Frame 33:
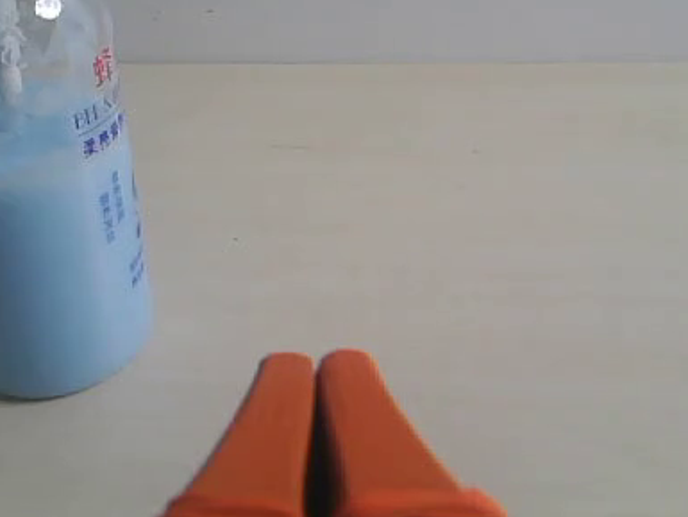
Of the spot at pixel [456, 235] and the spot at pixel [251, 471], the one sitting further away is the spot at pixel [456, 235].
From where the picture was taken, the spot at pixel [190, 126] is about 59.2 cm away.
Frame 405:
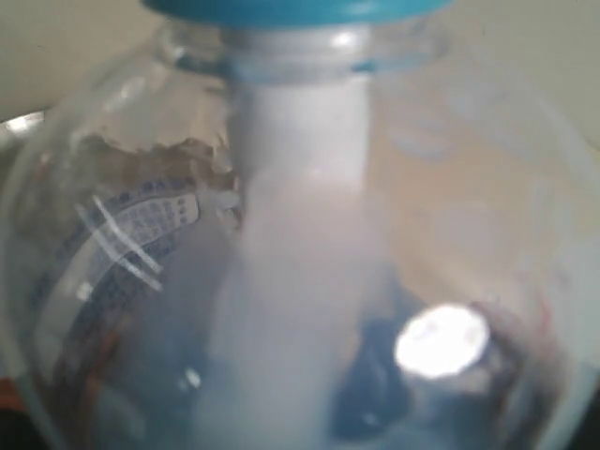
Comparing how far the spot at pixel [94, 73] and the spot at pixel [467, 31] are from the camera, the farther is the spot at pixel [467, 31].
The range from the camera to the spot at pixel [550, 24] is 42.1 cm.
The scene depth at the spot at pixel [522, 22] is 43.8 cm.
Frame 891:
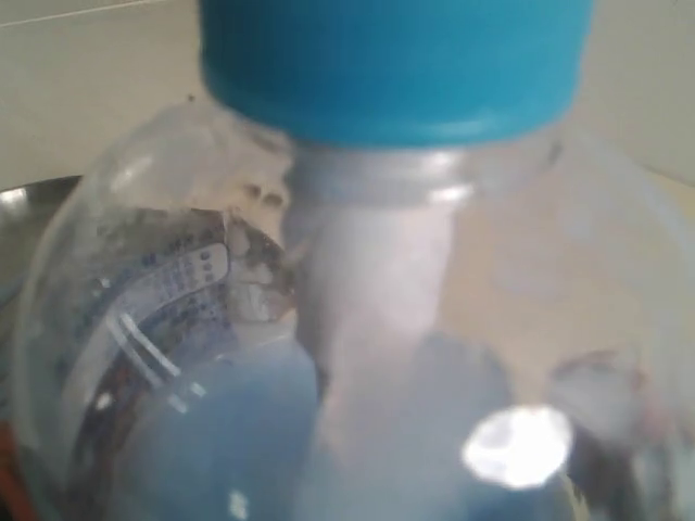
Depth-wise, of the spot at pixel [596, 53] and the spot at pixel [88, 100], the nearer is the spot at pixel [596, 53].
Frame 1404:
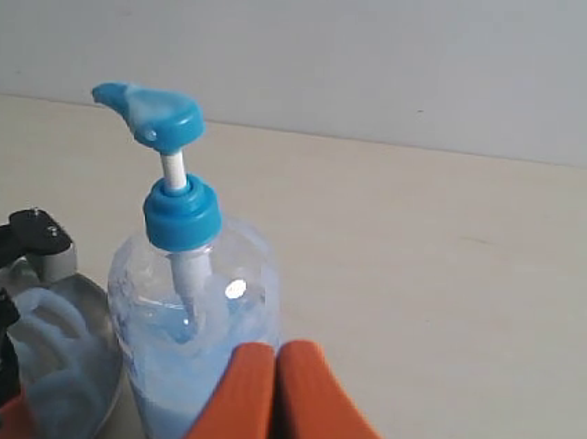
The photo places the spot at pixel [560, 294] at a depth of 54.6 cm.
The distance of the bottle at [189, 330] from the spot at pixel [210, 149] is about 44.5 cm.
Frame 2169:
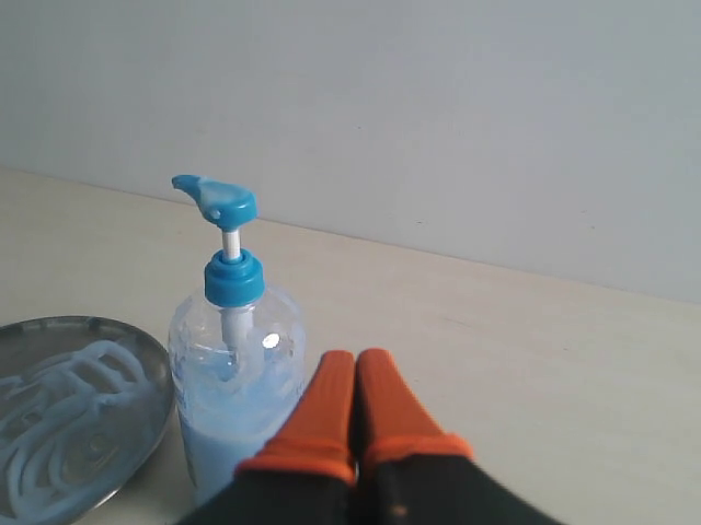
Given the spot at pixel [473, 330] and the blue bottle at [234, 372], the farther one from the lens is the spot at pixel [473, 330].
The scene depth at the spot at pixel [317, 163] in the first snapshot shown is 54.9 cm.
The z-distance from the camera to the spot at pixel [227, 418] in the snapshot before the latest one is 9.0 cm.
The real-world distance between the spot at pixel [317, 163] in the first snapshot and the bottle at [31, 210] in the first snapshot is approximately 24.5 cm.
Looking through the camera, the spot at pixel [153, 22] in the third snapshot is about 72.0 cm away.
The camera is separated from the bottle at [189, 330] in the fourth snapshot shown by 32.2 cm.
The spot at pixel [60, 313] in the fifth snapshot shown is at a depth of 61.4 cm.
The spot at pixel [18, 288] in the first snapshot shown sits 35.0 cm from the camera.
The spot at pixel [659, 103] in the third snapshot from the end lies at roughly 40.7 cm from the camera.
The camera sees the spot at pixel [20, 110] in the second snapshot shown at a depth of 37.8 cm.
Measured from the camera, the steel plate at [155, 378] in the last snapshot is 52.9 cm away.
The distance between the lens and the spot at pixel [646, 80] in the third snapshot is 40.7 cm.
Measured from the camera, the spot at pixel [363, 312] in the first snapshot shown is 43.3 cm away.
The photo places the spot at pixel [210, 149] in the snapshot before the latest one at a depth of 74.5 cm.
